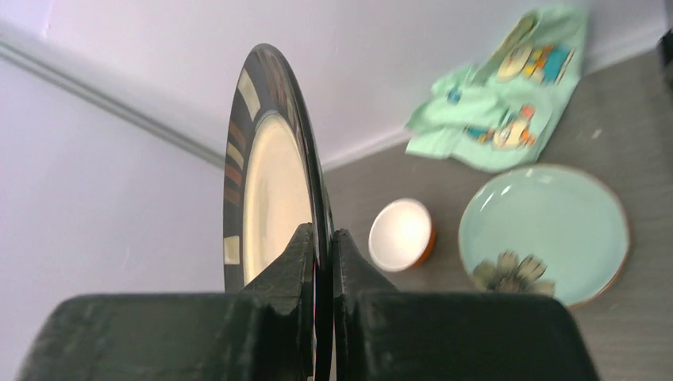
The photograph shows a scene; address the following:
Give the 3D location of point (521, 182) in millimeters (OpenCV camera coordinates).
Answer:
(266, -17, 479)

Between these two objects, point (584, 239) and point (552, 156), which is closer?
point (584, 239)

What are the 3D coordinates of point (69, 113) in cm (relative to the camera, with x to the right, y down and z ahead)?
(-54.2, -16.7, 70.0)

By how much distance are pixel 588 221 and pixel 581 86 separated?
21.3 cm

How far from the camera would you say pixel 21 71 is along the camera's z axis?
65.9 centimetres

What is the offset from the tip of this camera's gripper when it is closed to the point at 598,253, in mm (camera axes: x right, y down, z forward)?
(310, 50, 242)

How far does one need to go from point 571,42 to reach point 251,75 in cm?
48.3

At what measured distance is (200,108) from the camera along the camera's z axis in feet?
2.470

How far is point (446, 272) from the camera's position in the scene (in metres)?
0.524

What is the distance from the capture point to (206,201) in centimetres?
87.8

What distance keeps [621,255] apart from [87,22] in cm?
85.5

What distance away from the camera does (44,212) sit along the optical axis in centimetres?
63.9

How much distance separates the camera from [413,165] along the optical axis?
2.165 ft

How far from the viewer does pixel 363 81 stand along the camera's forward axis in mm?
616

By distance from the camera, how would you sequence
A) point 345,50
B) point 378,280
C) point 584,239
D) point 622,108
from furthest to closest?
point 345,50
point 622,108
point 584,239
point 378,280

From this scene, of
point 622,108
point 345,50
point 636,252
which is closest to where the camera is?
point 636,252

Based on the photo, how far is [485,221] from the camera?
19.66 inches

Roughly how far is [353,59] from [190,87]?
1.145 ft

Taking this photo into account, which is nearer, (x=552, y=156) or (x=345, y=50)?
(x=552, y=156)

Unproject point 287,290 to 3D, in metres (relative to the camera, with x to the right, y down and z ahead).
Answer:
(-0.011, 0.023, 0.081)

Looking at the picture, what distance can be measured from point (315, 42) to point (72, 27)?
1.445 feet

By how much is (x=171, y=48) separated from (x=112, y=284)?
1.579ft

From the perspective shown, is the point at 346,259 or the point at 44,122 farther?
the point at 44,122

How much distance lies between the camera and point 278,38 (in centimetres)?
56.2

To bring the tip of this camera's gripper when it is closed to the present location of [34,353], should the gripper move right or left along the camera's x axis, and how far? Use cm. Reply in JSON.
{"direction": "left", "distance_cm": 2.4}

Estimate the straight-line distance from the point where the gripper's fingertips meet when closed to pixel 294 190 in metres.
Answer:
0.046

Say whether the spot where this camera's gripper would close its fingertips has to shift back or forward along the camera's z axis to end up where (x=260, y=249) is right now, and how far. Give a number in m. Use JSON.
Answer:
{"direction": "forward", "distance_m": 0.095}
